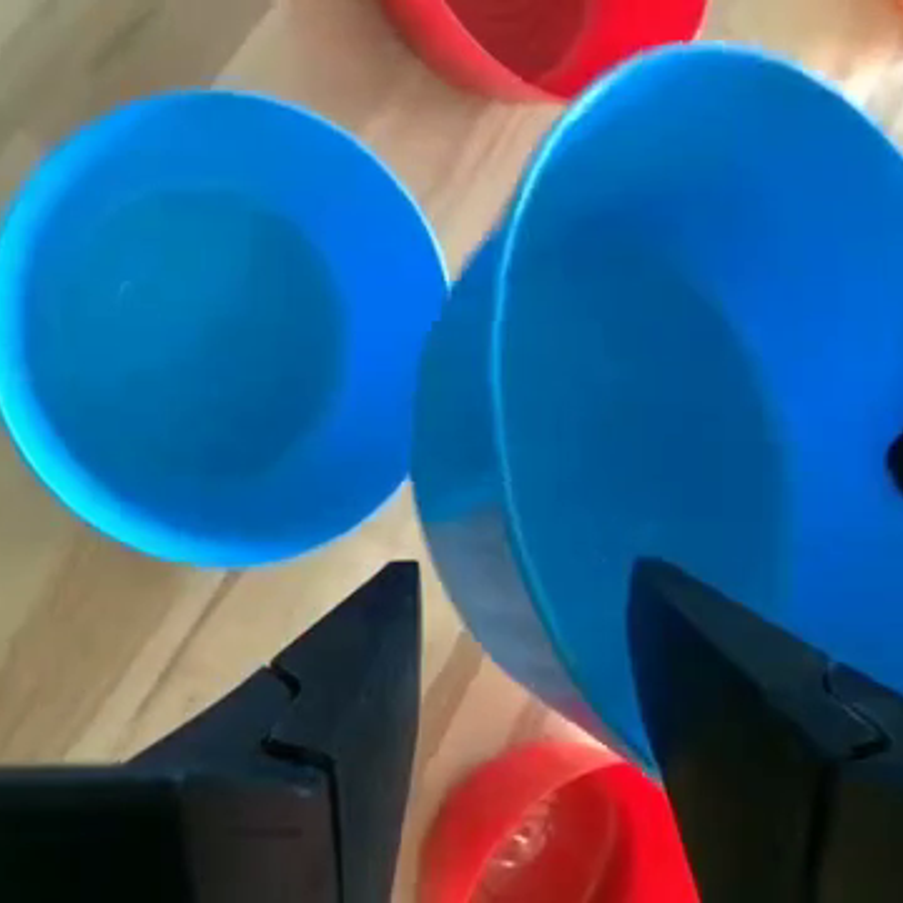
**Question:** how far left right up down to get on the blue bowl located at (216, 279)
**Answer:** left: 82 millimeters / up: 19 millimeters

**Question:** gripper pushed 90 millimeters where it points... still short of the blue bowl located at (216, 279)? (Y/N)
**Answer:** Y

